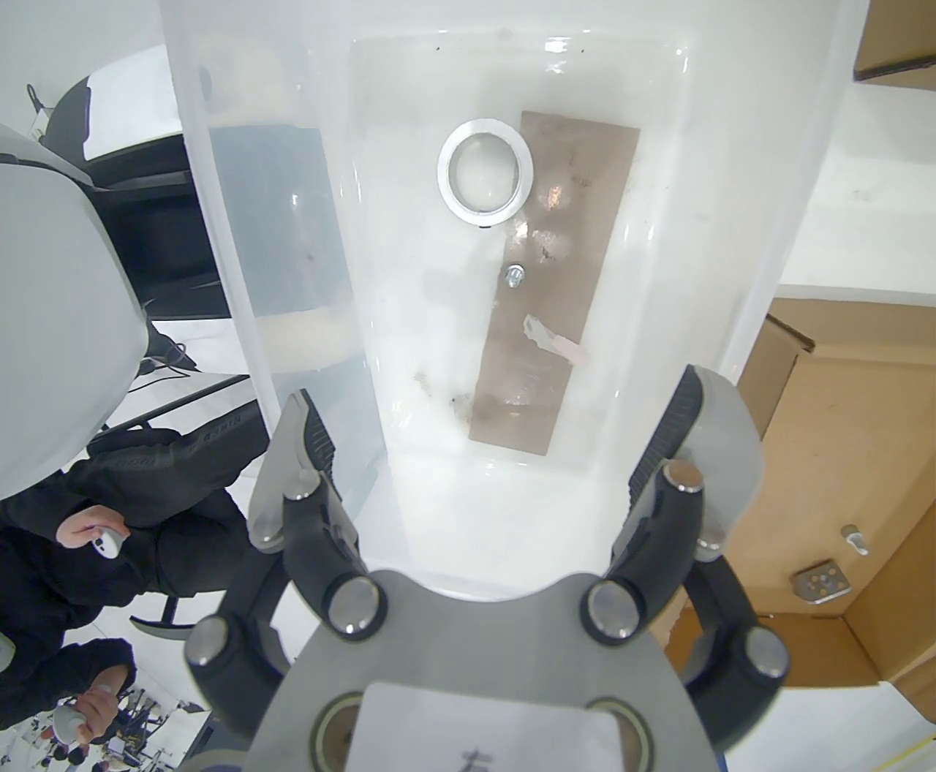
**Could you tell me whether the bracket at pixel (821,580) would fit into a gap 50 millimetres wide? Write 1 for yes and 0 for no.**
1

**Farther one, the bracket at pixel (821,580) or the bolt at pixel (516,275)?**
bracket

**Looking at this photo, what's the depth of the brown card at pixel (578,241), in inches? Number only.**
7.9

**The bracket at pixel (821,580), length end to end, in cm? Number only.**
4.2

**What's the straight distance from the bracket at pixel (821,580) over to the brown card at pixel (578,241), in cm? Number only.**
34.8

